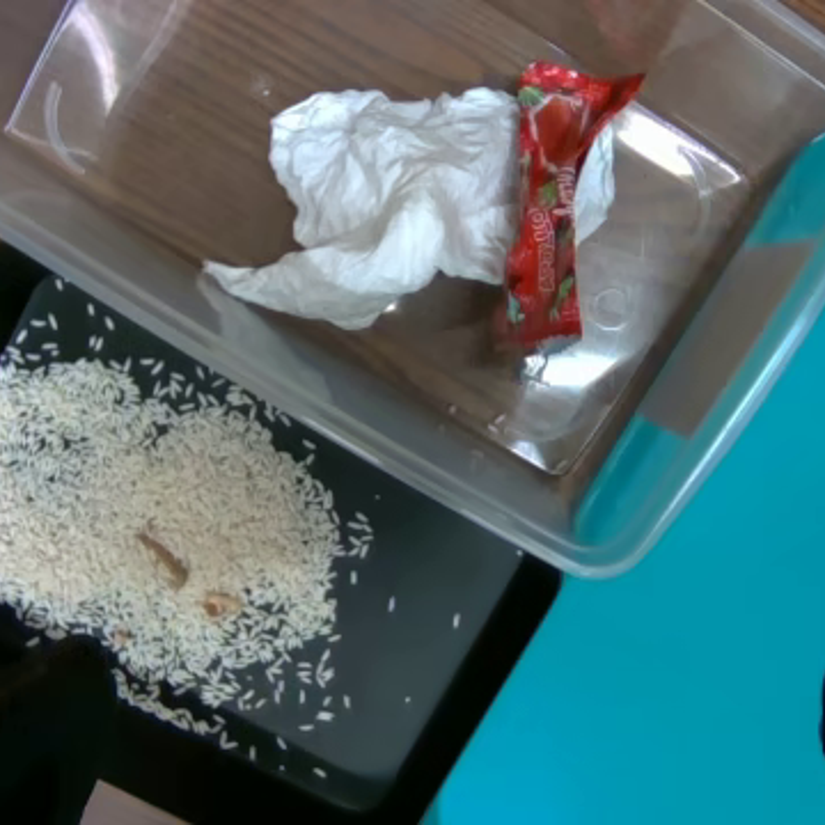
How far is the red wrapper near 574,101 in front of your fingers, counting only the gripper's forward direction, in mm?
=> 253 millimetres
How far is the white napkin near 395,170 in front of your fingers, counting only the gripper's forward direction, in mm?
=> 222 millimetres
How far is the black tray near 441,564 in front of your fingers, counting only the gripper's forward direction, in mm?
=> 206 millimetres
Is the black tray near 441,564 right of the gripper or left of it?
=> left
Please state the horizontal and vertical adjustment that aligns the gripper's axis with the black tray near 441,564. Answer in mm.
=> left 15 millimetres, then down 140 millimetres
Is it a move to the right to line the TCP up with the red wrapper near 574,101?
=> yes
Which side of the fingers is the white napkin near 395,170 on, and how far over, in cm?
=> left 2.9 centimetres
